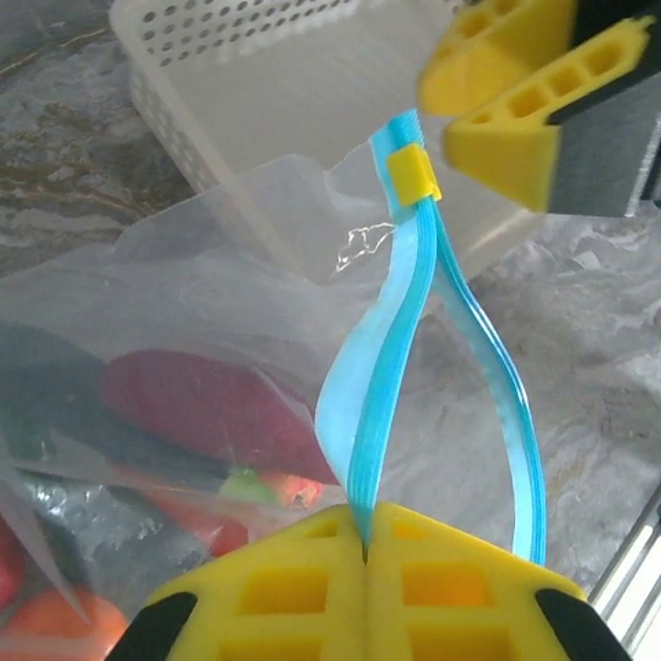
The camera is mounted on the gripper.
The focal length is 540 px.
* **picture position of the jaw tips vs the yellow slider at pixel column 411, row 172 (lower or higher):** lower
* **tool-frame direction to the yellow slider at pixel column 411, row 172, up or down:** up
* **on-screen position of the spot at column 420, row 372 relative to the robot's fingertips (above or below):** above
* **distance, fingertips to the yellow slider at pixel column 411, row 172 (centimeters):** 7.4
